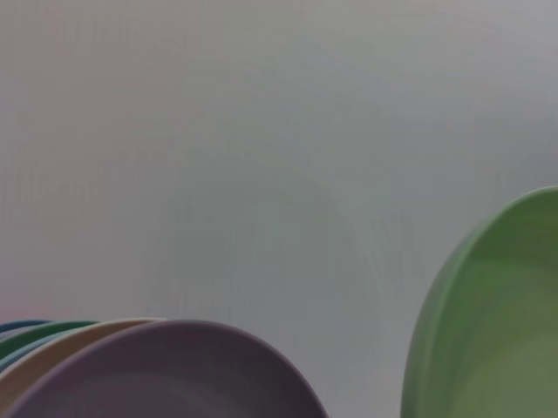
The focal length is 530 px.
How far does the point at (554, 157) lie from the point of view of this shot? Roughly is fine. Roughly 47 cm.
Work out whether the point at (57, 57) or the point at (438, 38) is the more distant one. The point at (438, 38).
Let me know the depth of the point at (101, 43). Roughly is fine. Roughly 40 cm.
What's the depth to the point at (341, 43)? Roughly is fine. Roughly 44 cm.
